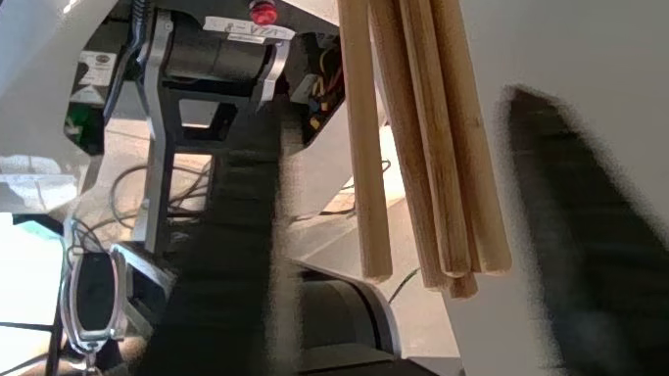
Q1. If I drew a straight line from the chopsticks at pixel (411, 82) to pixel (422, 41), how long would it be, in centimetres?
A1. 1.1

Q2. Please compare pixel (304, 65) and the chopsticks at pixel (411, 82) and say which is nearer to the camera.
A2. chopsticks at pixel (411, 82)

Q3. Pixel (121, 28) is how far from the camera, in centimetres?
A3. 66.1

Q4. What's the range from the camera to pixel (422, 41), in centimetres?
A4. 15.1

